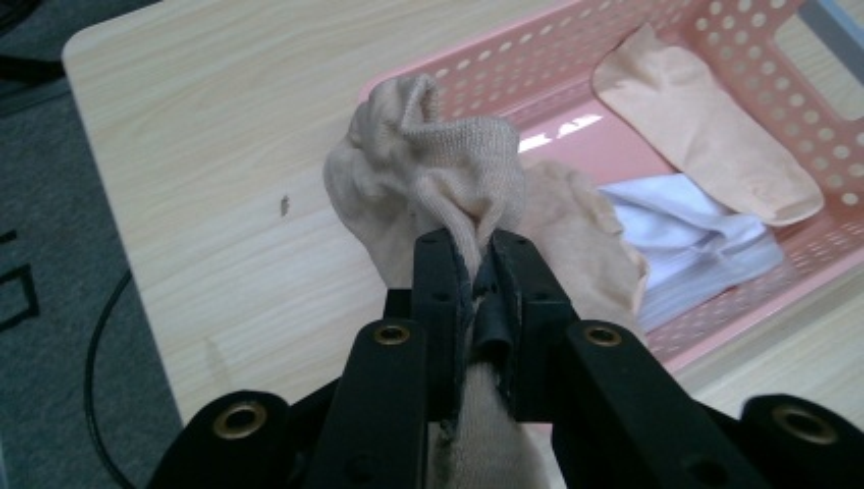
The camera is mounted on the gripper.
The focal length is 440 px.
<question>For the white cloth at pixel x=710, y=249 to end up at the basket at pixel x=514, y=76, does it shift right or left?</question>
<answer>left</answer>
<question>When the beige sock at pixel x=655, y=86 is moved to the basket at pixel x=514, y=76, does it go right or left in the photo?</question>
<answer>left</answer>
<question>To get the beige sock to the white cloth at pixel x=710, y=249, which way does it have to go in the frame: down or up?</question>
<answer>down</answer>
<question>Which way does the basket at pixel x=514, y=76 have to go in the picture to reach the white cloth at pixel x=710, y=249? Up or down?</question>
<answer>down</answer>
